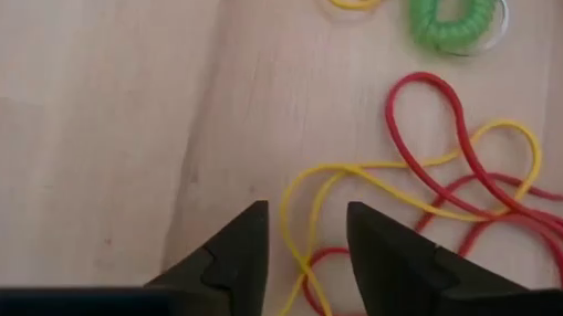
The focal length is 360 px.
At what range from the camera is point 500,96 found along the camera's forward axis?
13.0 centimetres

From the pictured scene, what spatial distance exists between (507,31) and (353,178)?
8.1 centimetres

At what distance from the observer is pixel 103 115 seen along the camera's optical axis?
11.7cm

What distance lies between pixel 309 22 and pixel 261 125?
0.04 metres

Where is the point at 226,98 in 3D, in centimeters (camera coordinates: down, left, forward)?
(-2.0, 1.9, 12.1)

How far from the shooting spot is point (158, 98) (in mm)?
119

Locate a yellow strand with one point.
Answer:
[303,271]

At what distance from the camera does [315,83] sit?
0.12 meters

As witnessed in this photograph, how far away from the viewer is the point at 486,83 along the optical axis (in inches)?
5.10

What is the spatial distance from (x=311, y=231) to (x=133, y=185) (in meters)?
0.06

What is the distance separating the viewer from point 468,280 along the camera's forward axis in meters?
0.06

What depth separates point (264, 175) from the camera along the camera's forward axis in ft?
0.39

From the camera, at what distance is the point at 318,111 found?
123 millimetres

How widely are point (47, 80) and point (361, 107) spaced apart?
10.6cm

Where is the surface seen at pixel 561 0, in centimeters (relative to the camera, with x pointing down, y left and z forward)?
(-6.0, -10.6, 13.5)
